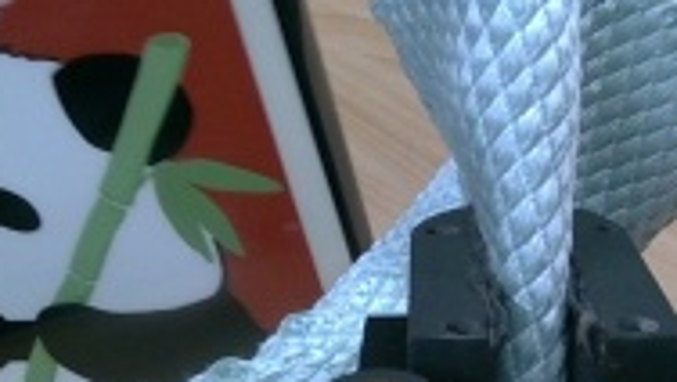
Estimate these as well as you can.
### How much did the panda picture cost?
Can't tell from the photo.

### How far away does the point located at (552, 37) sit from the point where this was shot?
0.077 metres

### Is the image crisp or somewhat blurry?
Somewhat blurry.

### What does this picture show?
A shiny, pale blue-grey woven material passes by a black gripper part, next to a picture of a panda with green bamboo on a red background, over a light wood surface.

